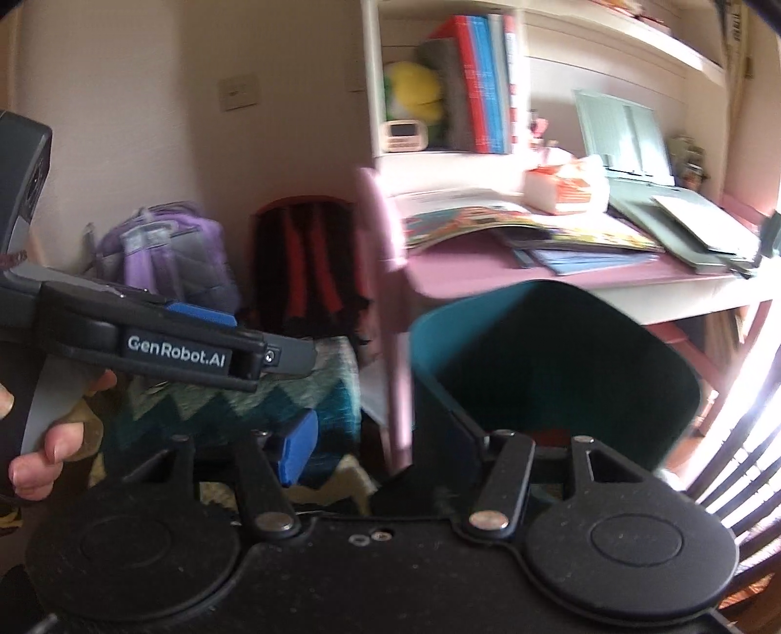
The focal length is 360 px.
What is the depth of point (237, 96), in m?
0.673
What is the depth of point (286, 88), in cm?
68.2
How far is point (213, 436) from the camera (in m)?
0.677
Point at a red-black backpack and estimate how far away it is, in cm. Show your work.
Pixel: (305, 254)
Opposite edges: (306, 196), (313, 337)
Size in pixels = √((313 − 306)² + (337 − 196)²) = 141 px
Real size ≈ 34.1 cm
Depth = focal length × real size ÷ size in pixels = 360 × 34.1 ÷ 141 = 87.1 cm
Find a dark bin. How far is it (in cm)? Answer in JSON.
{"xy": [527, 357], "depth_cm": 40.2}
